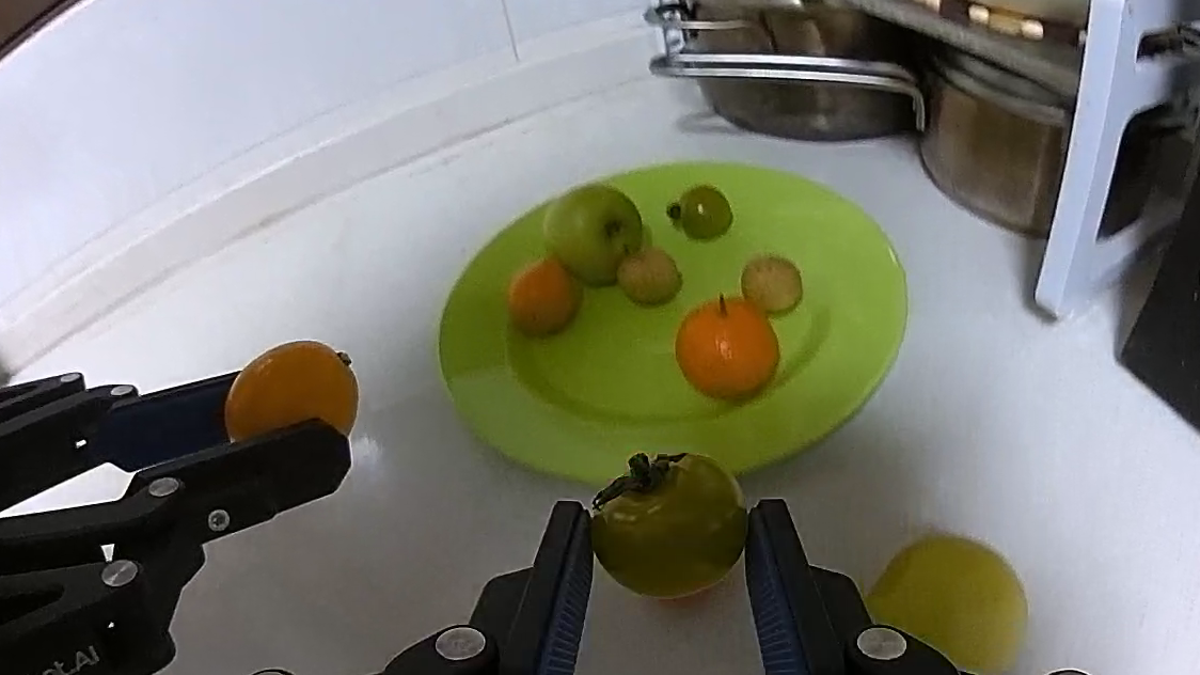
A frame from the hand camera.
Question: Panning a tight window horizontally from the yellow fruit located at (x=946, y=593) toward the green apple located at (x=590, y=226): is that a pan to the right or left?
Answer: left

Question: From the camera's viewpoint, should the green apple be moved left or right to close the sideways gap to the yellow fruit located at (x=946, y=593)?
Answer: right

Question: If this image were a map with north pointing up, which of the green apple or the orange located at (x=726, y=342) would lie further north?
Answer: the green apple

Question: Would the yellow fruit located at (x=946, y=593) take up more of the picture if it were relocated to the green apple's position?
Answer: no

